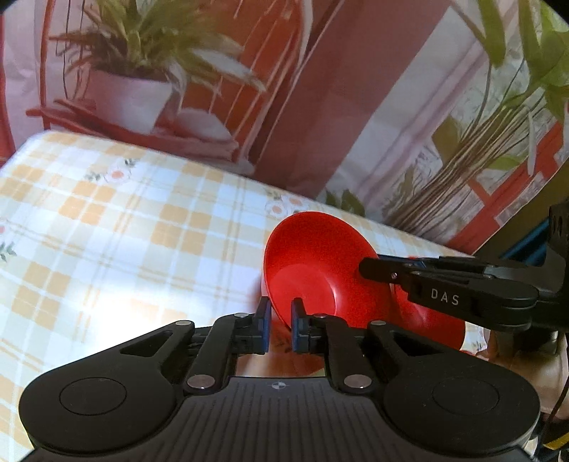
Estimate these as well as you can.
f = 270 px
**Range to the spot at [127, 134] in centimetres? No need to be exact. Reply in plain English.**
31 cm from the camera.

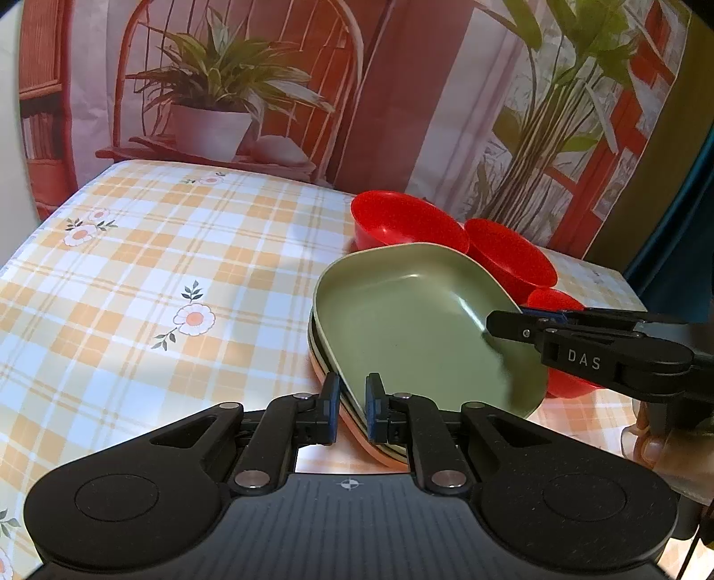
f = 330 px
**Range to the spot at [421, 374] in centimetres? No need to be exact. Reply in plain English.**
18 cm from the camera.

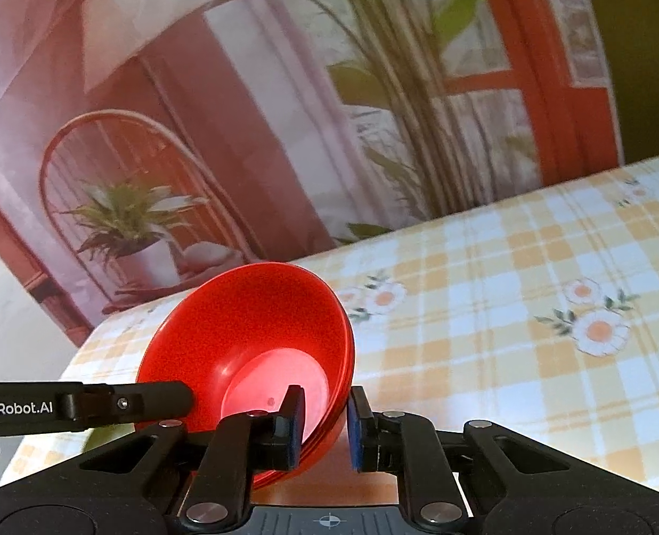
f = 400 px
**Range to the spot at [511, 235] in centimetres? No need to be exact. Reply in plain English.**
33 cm from the camera.

